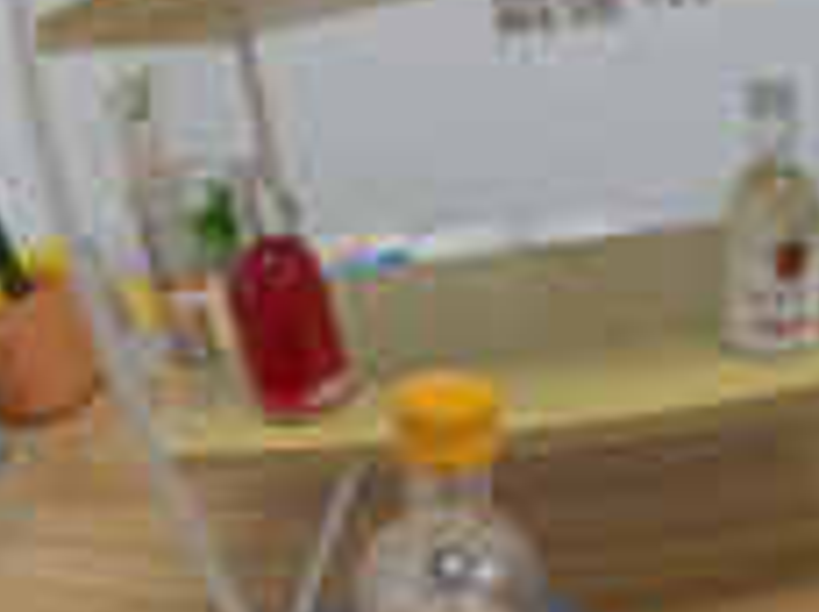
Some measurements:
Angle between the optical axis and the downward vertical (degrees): 69°
